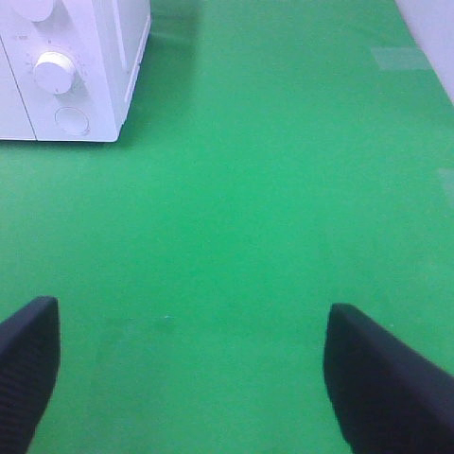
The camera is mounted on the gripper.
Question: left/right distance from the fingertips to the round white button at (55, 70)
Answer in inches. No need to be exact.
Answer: That's 5in to the left.

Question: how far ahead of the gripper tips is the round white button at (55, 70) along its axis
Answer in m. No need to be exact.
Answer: About 0.36m along the axis.

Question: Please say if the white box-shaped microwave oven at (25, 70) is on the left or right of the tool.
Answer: Left for the white box-shaped microwave oven at (25, 70).

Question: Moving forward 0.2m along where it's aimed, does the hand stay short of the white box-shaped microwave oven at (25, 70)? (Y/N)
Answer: Y

